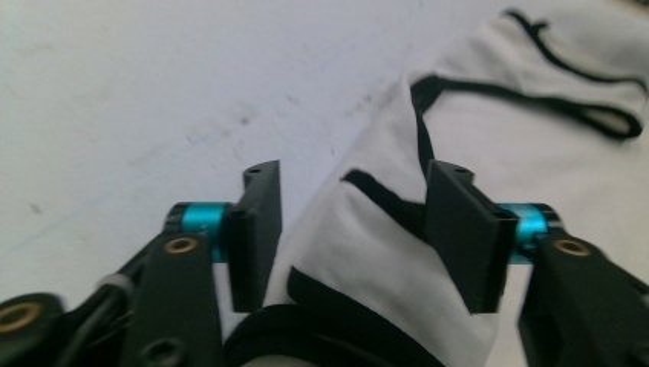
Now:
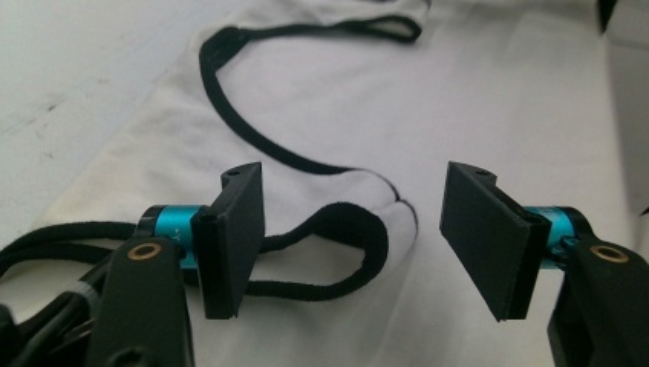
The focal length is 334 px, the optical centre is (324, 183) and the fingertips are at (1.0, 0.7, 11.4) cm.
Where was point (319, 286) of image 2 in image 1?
out of view
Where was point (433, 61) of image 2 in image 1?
[645, 169]
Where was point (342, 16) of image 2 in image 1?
[547, 88]
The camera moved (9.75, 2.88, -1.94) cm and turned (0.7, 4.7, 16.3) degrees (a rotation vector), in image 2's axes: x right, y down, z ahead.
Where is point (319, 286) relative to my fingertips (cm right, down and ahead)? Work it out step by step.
Same point in image 1: out of view, so can't triangulate
Depth by eye ≈ 12.8 cm
Right of the camera = (x - centre x) × depth / focal length = (319 - 324) × 12.8 / 334 = -0.2 cm
Down from the camera = (y - centre y) × depth / focal length = (286 - 183) × 12.8 / 334 = 3.9 cm
Offset = (right, down, depth) - fingertips = (-0.2, 3.9, 12.8) - (1.0, 0.7, 11.4) = (-1.2, 3.2, 1.4) cm
Is that point where the fingertips would close? no
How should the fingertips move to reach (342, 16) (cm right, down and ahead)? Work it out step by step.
Same point in image 1: (547, 88)
Lens distortion: small
Without the rotation = (547, 88) rotated by (-0.7, -4.7, -16.3) degrees = (476, 44)
Disparity in x = 476 - 342 = 134 px
Pixels from centre = 476 - 324 = 152 px
Depth = (focal length × move right - pixels from centre × move ahead) / disparity = (334 × 9.75 - 152 × (-1.94)) / 134 = (3256.5 - (-294.88)) / 134 = 3551.38 / 134 = 26.5 cm
Right of the camera ≈ 1.4 cm
Down from the camera ≈ -13.4 cm
Offset = (right, down, depth) - fingertips = (1.4, -13.4, 26.5) - (1.0, 0.7, 11.4) = (0.4, -14.1, 15.1) cm
Is that point where the fingertips would close? no
